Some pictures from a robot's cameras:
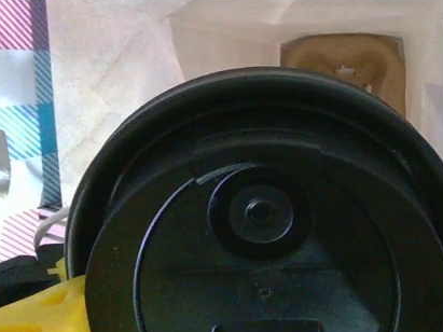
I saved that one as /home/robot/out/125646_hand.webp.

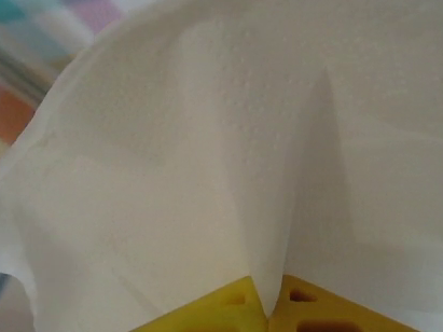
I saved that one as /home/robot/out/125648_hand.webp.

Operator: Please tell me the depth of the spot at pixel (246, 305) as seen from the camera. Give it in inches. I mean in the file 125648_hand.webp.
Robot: about 3.0 in
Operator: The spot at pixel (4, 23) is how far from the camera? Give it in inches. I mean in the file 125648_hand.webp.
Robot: about 27.1 in
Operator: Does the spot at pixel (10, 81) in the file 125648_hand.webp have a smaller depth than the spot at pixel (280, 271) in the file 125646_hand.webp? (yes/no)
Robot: no
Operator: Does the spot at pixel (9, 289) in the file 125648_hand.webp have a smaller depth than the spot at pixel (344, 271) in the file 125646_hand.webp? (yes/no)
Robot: no
